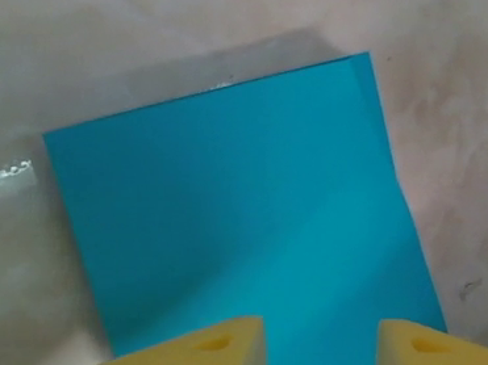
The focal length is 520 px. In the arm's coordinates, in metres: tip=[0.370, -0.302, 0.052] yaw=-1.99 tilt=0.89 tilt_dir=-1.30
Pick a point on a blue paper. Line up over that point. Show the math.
Blue paper: at (242, 198)
Where the gripper would land: (220, 309)
Error right in the image: about 0.005 m
Error up in the image: about 0.025 m
Image right, in the arm's axes = (cos(yaw), sin(yaw)) = (cos(-1.99), sin(-1.99)) = (-0.407, -0.913)
Image up, in the arm's axes = (-sin(yaw), cos(yaw)) = (0.913, -0.407)
Move = error right * image right + error up * image up = 0.005 * (-0.407, -0.913) + 0.025 * (0.913, -0.407) = (0.021, -0.015) m
Target = tip + move = (0.370, -0.302) + (0.021, -0.015) = (0.391, -0.317) m
Distance to move = sqrt(0.021^2 + (-0.015)^2) = 0.026 m
Lined up to begin with (within 0.02 m)? 0.026 >= 0.02, so no
